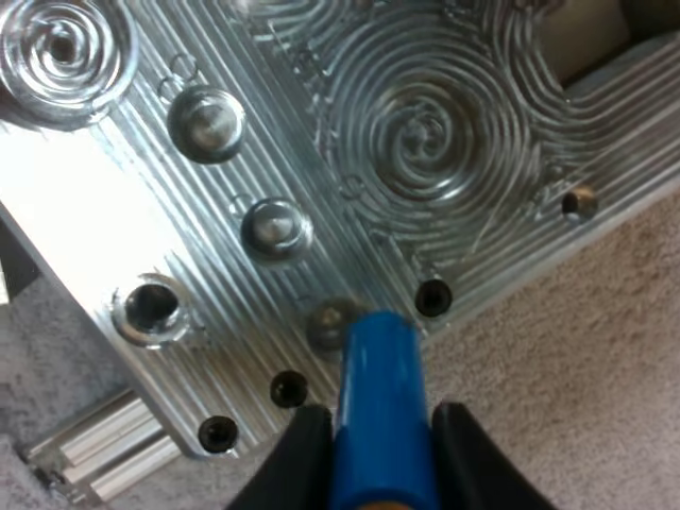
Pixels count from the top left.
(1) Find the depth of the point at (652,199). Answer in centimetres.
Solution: Somewhere near 18.2 cm.
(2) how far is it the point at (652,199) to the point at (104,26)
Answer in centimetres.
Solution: Roughly 14.9 cm.
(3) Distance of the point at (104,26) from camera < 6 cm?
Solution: No.
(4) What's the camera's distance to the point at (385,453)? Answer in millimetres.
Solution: It's 90 mm away.
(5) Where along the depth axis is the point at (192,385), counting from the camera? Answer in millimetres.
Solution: I'd estimate 167 mm.
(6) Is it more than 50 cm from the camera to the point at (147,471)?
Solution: No.
